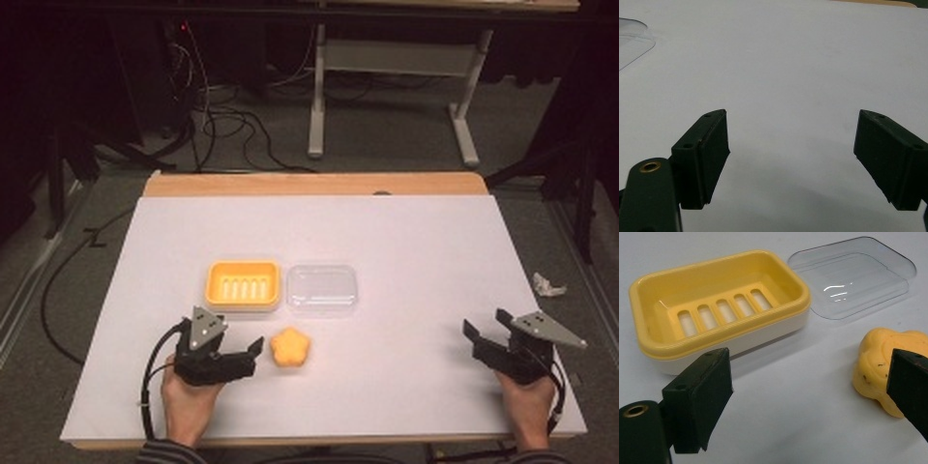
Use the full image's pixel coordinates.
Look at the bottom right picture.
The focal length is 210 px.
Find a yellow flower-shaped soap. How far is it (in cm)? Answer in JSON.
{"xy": [874, 365], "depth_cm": 13.2}
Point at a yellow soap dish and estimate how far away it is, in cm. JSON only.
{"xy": [719, 311], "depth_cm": 18.9}
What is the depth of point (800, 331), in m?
0.191
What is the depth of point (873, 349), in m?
0.142
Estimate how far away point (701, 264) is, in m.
0.185
